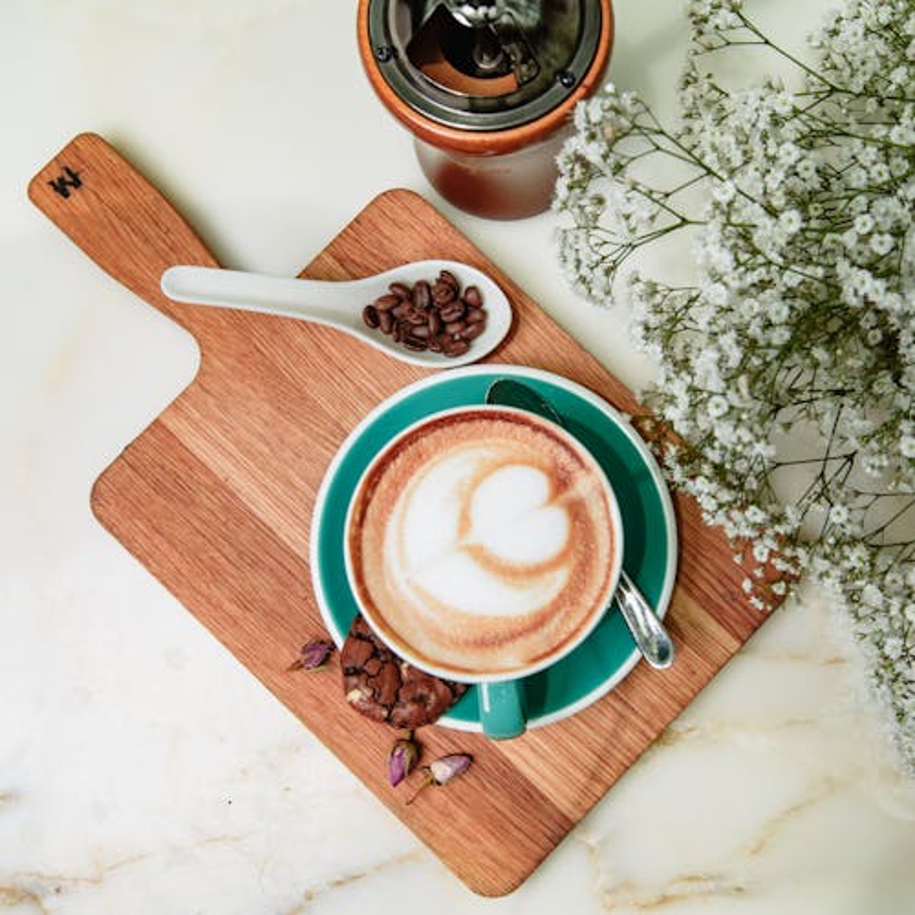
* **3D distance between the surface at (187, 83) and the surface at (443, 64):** 15.6 centimetres.
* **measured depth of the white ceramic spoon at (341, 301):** 68.6 centimetres.
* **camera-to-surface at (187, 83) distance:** 75.2 centimetres.
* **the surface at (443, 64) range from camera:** 64.5 centimetres.
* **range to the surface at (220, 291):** 66.4 centimetres.
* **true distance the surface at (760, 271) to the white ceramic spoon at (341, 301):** 18.3 centimetres.
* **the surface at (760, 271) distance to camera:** 57.7 centimetres.
